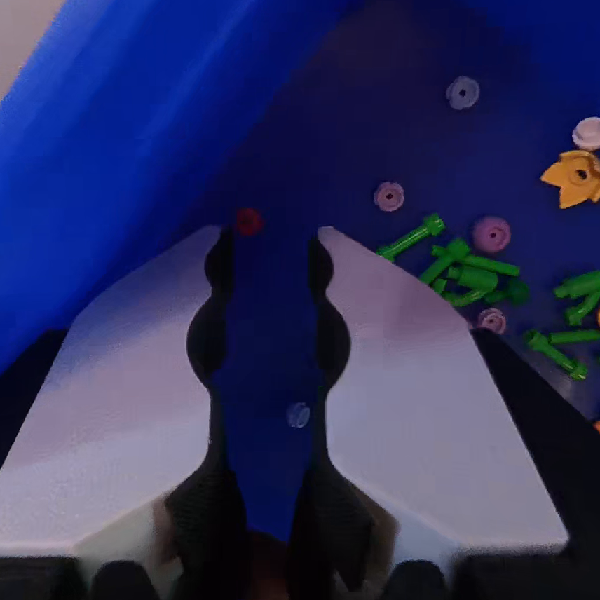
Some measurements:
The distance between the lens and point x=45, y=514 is 0.066 m.
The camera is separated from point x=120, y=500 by 0.067 m.
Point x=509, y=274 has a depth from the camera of 0.155 m.
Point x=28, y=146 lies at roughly 0.051 m from the camera.
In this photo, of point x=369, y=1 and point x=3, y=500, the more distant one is point x=369, y=1.
